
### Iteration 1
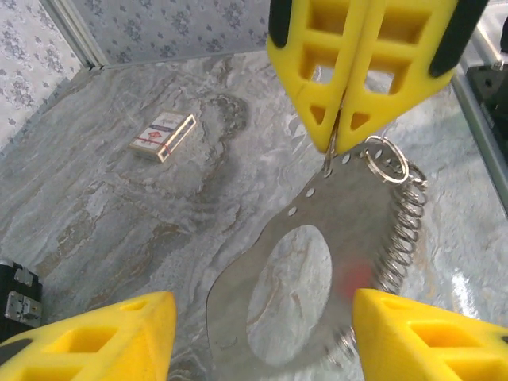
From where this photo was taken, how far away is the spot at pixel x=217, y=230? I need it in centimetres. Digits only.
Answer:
35
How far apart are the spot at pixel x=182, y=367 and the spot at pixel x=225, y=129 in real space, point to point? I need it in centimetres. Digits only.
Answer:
31
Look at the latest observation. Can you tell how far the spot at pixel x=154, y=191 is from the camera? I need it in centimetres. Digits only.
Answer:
41
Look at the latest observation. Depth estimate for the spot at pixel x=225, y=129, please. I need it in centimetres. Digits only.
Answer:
46

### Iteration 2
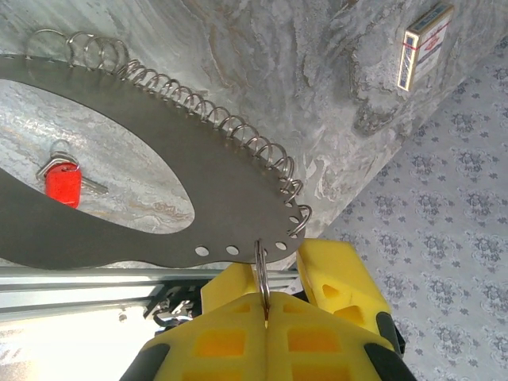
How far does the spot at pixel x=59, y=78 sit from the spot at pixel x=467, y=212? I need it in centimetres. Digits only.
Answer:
67
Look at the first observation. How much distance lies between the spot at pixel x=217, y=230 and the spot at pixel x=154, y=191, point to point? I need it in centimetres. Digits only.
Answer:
11
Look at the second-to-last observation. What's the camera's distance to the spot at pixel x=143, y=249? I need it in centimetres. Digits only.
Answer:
35
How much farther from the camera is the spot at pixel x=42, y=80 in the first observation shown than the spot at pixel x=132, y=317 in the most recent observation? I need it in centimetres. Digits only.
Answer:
22
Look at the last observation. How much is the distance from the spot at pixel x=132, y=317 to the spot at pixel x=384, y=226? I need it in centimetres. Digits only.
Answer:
51
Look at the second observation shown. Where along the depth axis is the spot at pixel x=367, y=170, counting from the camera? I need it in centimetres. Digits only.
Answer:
57
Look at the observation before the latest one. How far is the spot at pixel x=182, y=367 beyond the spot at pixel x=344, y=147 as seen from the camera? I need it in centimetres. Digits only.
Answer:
17
